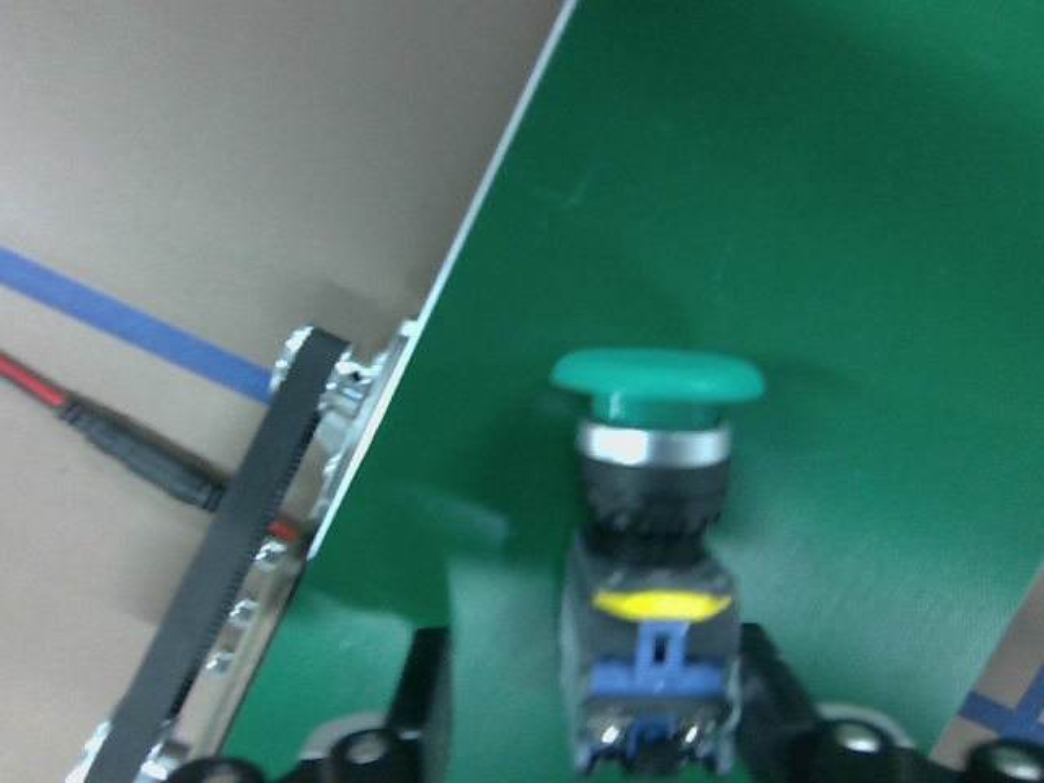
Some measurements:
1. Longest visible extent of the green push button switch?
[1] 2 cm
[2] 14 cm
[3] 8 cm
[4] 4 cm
4
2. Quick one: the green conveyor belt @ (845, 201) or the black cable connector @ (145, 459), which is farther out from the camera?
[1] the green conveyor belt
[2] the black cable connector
2
